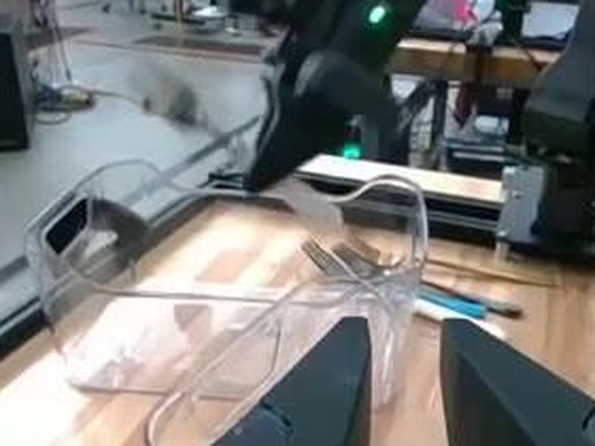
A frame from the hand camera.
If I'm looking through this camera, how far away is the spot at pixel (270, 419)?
roughly 0.070 meters

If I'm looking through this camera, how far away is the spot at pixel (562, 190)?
roughly 0.619 meters

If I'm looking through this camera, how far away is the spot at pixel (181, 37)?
roughly 5.343 meters

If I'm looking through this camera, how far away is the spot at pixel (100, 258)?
roughly 0.578 meters

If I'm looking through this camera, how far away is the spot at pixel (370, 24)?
roughly 0.401 meters

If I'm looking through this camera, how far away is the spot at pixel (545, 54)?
roughly 1.641 meters

